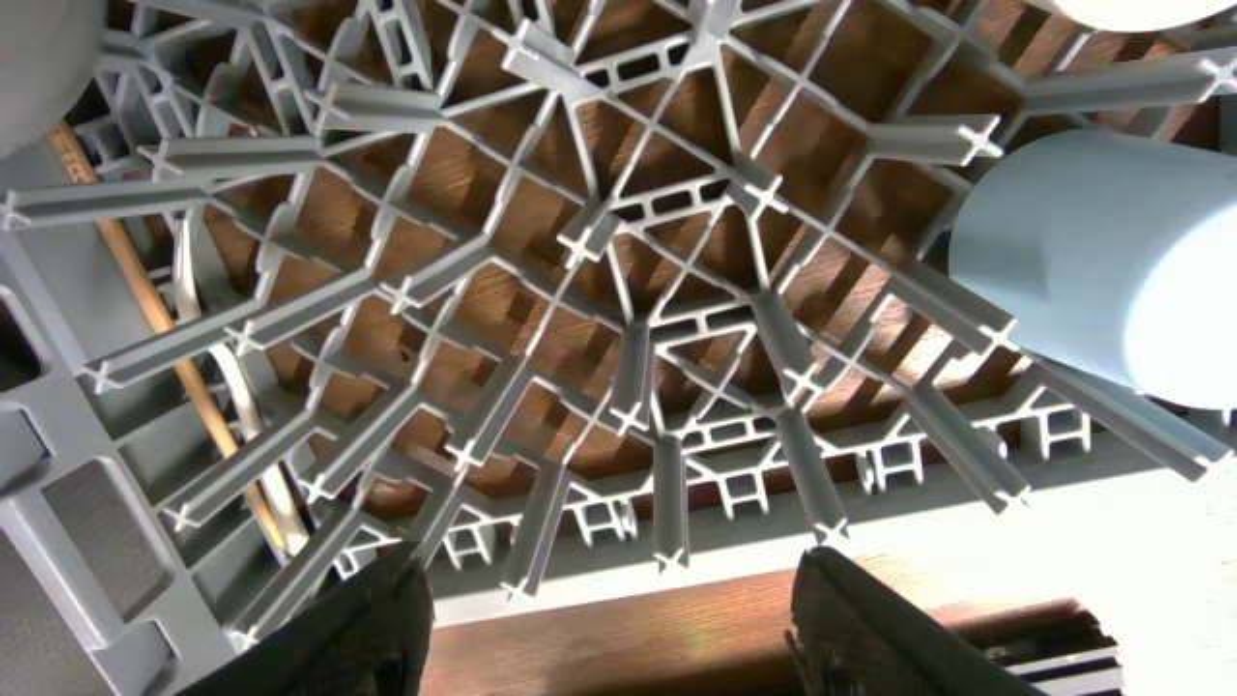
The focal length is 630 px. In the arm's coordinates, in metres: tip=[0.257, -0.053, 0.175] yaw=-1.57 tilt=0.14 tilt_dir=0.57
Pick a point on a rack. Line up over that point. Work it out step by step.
Rack: at (638, 348)
Spot straight below the gripper: (646, 308)
Error right in the image ≈ -0.002 m
Error up in the image ≈ -0.009 m
Image right, in the arm's axes = (cos(yaw), sin(yaw)) = (cos(-1.57), sin(-1.57)) = (0.001, -1.000)
Image up, in the arm's axes = (-sin(yaw), cos(yaw)) = (1.000, 0.001)
Move = error right * image right + error up * image up = -0.002 * (0.001, -1.000) + (-0.009) * (1.000, 0.001) = (-0.009, 0.002) m
Target = tip + move = (0.257, -0.053) + (-0.009, 0.002) = (0.248, -0.051) m
Distance to move = sqrt((-0.009)^2 + 0.002^2) = 0.009 m
Lined up before moving (within 0.02 m)? 0.009 < 0.02, so yes
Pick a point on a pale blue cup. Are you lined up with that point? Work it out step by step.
Pale blue cup: at (1102, 254)
Spot straight below the gripper: (646, 308)
Error right in the image ≈ 0.118 m
Error up in the image ≈ 0.037 m
Image right, in the arm's axes = (cos(yaw), sin(yaw)) = (cos(-1.57), sin(-1.57)) = (0.001, -1.000)
Image up, in the arm's axes = (-sin(yaw), cos(yaw)) = (1.000, 0.001)
Move = error right * image right + error up * image up = 0.118 * (0.001, -1.000) + 0.037 * (1.000, 0.001) = (0.037, -0.118) m
Target = tip + move = (0.257, -0.053) + (0.037, -0.118) = (0.294, -0.171) m
Distance to move = sqrt(0.037^2 + (-0.118)^2) = 0.124 m
Lined up (within 0.02 m)? 0.124 >= 0.02, so no
